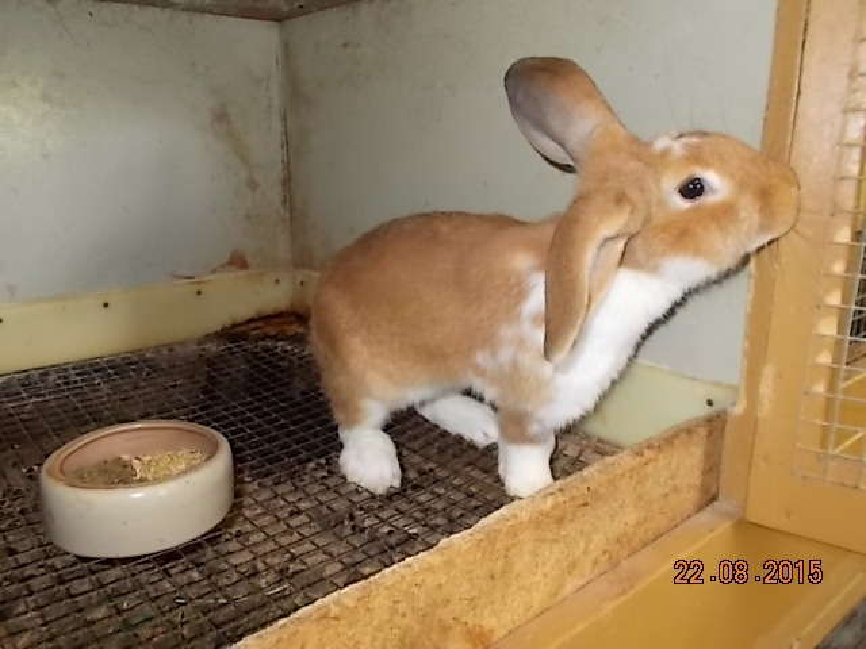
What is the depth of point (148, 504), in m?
0.48
